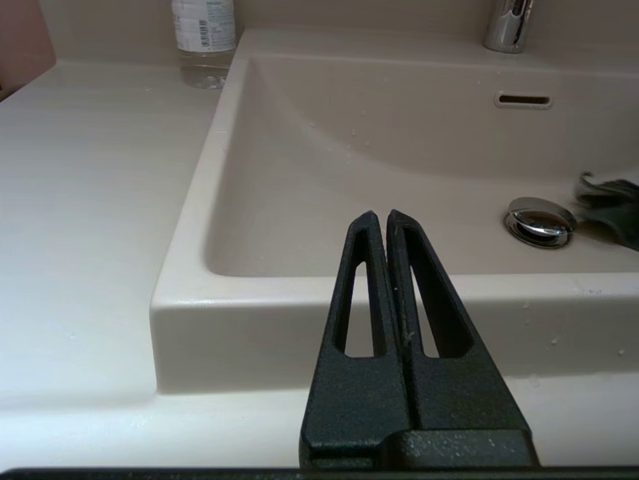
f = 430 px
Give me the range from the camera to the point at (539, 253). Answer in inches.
16.0 in.
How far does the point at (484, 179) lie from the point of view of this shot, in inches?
19.8 in.
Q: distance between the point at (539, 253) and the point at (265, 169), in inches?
10.5 in.
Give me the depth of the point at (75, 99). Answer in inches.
18.1 in.
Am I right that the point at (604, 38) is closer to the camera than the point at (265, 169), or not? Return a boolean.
False
